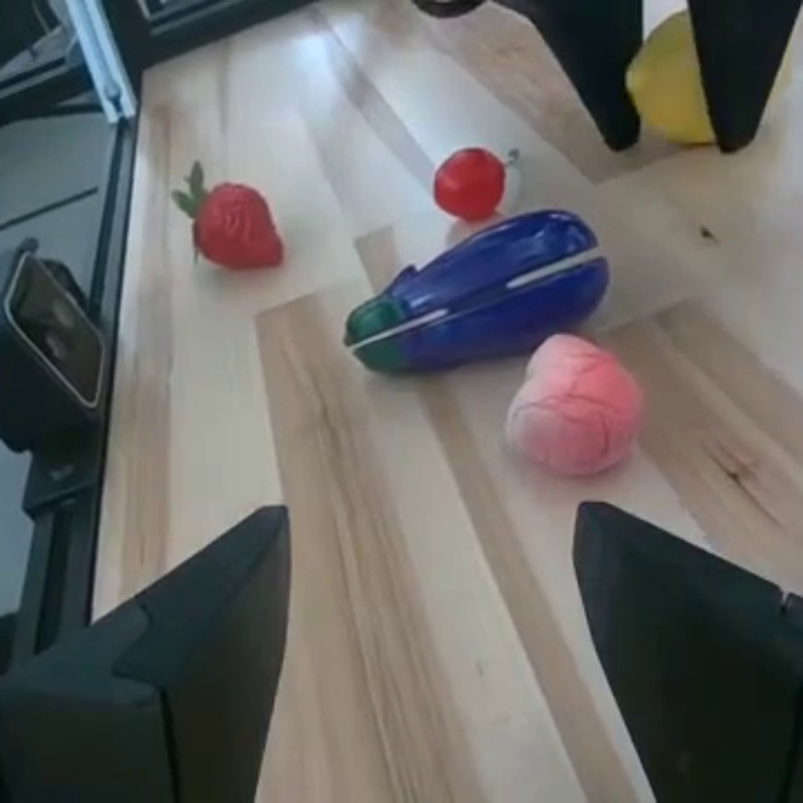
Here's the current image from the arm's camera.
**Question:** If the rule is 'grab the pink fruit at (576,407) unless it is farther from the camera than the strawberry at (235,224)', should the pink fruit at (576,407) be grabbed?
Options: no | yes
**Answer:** yes

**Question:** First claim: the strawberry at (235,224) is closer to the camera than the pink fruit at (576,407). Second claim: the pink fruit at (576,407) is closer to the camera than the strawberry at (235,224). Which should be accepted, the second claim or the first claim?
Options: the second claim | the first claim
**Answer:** the second claim

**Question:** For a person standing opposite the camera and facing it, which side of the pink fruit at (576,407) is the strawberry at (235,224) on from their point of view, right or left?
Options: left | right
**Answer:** right

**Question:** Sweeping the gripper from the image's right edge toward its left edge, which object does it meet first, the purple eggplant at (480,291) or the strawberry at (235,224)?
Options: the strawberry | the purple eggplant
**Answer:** the purple eggplant

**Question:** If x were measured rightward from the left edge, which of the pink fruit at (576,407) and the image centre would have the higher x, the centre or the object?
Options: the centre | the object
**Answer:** the object

